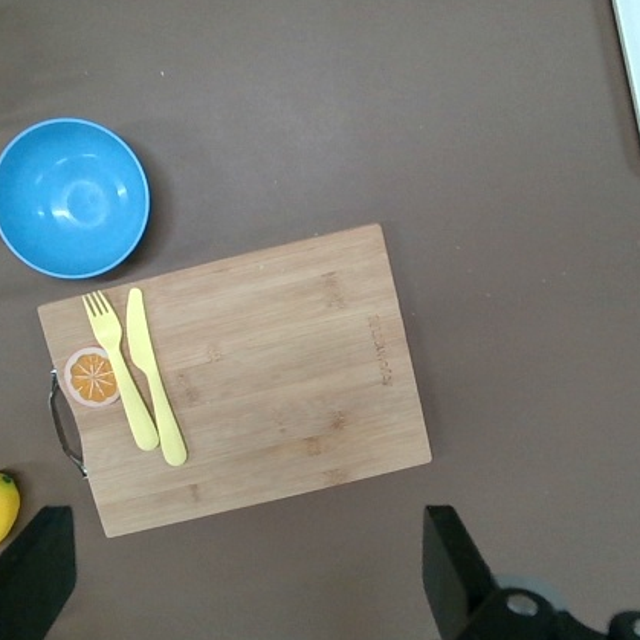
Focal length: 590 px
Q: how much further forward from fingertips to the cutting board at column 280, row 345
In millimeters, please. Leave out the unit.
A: 391
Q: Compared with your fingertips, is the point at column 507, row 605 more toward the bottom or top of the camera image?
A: bottom
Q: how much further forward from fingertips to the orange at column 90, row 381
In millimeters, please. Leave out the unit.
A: 385
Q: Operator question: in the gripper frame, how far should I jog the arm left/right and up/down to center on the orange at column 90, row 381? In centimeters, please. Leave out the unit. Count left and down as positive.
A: (+17.4, +5.2)
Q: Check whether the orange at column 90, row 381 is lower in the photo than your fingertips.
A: no
